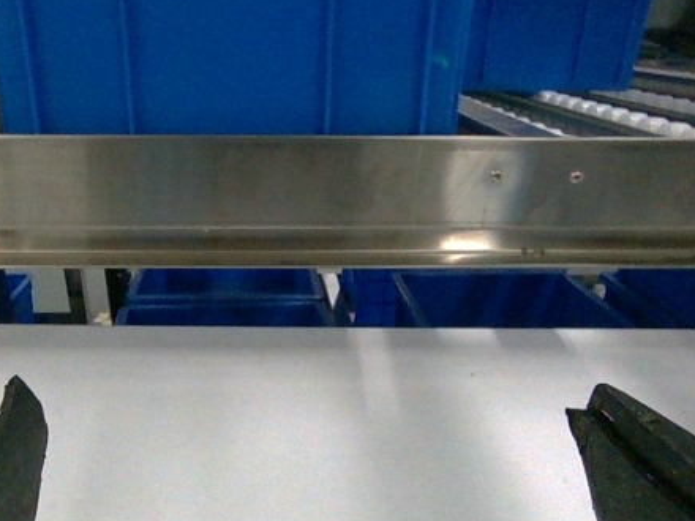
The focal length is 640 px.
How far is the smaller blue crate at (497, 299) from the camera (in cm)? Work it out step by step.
True size ≈ 36.4 cm
Opposite edges: (400, 298), (602, 301)
Apparent size = √((602 - 400)² + (301 - 298)²) = 202 px
Depth = focal length × true size / apparent size = 640 × 36.4 / 202 = 115.3 cm
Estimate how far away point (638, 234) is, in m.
0.483
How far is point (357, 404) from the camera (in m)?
0.473
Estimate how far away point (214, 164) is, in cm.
44.4
